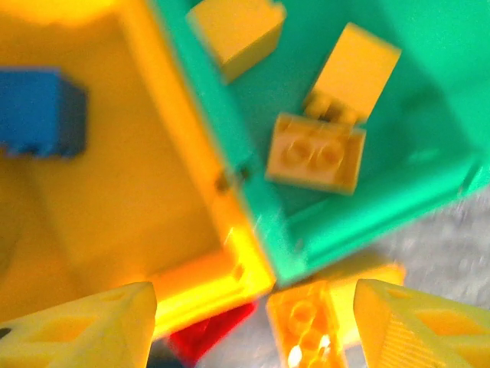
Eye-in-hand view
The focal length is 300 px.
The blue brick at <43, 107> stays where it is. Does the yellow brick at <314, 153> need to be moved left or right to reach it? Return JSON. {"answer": "left"}
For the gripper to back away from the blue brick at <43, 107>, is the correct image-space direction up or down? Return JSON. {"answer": "down"}
